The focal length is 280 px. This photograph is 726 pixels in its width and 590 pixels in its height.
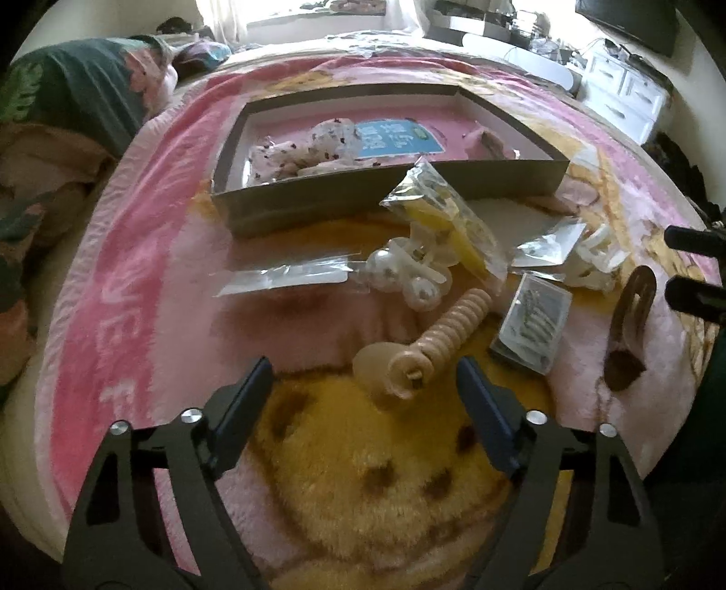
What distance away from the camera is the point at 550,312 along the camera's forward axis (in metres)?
0.117

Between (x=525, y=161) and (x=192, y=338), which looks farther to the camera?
(x=525, y=161)

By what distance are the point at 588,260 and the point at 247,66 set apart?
1087 millimetres

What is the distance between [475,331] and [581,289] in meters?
0.094

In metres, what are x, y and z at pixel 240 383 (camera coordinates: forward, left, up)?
(0.089, 0.044, -0.033)

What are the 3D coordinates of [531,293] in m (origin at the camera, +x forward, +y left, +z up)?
(0.122, -0.084, -0.002)

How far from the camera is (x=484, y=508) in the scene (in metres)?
0.084

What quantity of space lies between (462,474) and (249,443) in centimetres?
9.4

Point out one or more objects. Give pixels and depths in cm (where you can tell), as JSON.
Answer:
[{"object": "brown hair clip", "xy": [631, 327]}, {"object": "shallow grey box", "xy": [348, 190], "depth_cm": 17.1}, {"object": "small clear case", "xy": [533, 318]}, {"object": "white dresser", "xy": [631, 95]}, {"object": "beige spiral hair clip", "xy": [436, 345], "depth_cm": 11.5}, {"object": "blue card", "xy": [395, 141], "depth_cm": 25.3}]

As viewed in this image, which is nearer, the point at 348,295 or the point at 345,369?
the point at 345,369

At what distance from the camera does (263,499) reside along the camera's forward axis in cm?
9.0

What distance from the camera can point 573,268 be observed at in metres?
0.141

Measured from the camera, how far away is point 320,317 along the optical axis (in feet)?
0.467

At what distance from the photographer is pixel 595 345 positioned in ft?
0.404

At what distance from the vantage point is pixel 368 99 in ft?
1.015

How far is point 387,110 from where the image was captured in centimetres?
31.3

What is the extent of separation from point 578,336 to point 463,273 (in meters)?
0.084

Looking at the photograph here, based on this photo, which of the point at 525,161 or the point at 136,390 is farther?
the point at 525,161
